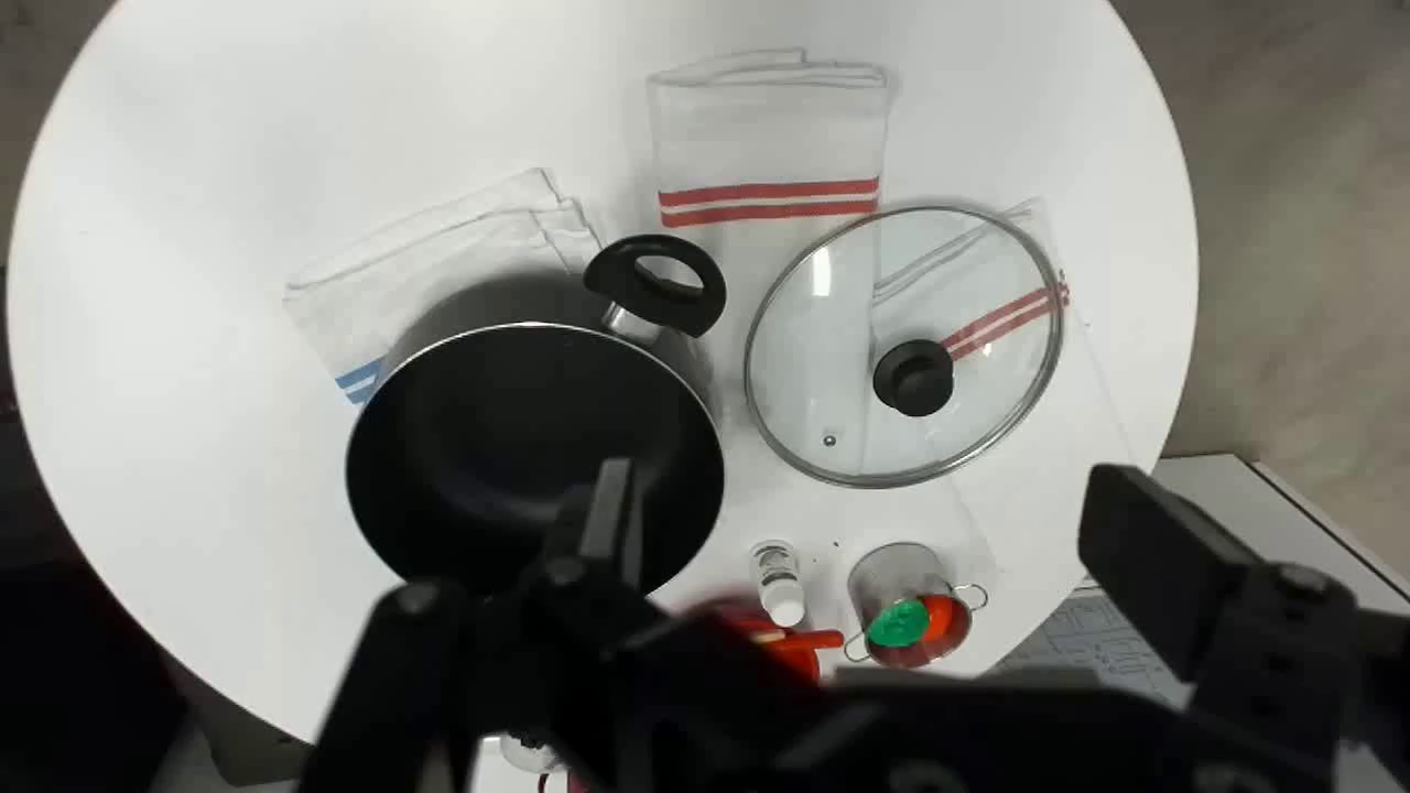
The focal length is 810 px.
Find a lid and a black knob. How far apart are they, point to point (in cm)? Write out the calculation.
Lid: pixel (908, 323), depth ≈ 61.9 cm
Black knob: pixel (912, 378), depth ≈ 58.5 cm
Offset across the image ≈ 4.3 cm
Depth offset = 61.9 - 58.5 = 3.4 cm
Straight-line distance = √(offset across the image² + depth offset²) = √(4.3² + 3.4²) = 5.5 cm
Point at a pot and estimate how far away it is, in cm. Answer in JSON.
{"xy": [545, 378], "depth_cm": 60.2}
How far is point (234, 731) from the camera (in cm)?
144.9
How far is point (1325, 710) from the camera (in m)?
0.09
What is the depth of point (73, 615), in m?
1.32
